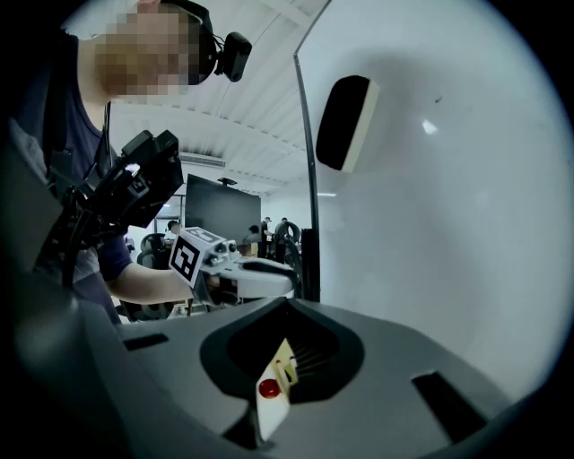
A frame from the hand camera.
Query: please estimate depth for point (169, 252)
Use meters. Roughly is fine. Return JSON.
Result: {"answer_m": 1.2}
Query: Give the depth of point (302, 173) relative to the camera. Use meters. Roughly is fine. Return JSON.
Result: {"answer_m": 4.1}
Query: depth of point (292, 149) relative to point (230, 233), how much more
Use meters. Roughly is fine. Return JSON.
Result: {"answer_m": 1.1}
Query: Am I right that point (242, 129) is closer to the camera than point (332, 303), or not? Return JSON.
Result: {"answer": false}
Query: How far from the camera would you say point (287, 112) is, in meters? Roughly is fine. Return JSON.
Result: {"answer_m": 1.7}
Query: Can you estimate how far point (287, 112) is from point (332, 303), in meters? Roughly is fine. Return JSON.
Result: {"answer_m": 2.4}
